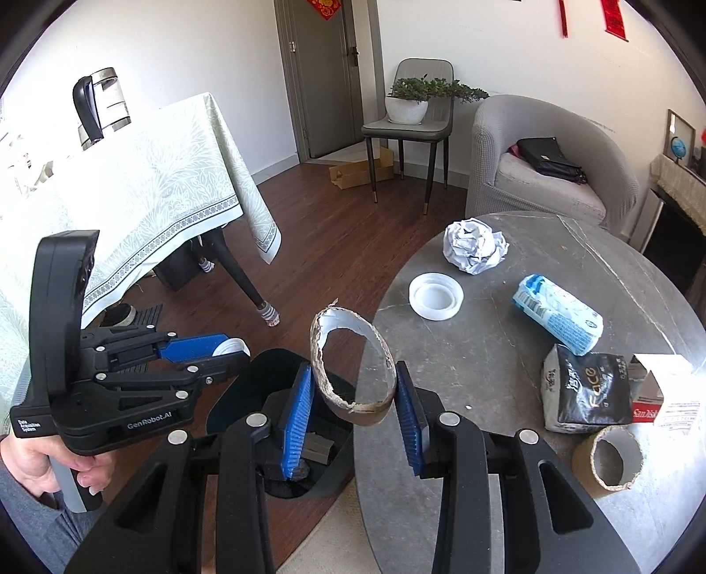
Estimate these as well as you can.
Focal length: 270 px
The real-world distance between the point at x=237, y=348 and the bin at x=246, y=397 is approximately 33.1 centimeters.
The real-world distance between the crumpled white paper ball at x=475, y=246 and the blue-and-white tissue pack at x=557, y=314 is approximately 8.4 centimeters.
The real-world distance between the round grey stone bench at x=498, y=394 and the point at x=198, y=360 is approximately 19.2 centimeters.
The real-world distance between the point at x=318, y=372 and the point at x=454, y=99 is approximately 158.4 centimeters.
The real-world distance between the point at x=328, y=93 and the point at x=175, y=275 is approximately 204.1 centimeters.
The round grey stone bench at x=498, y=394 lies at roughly 14.2 centimeters from the camera.
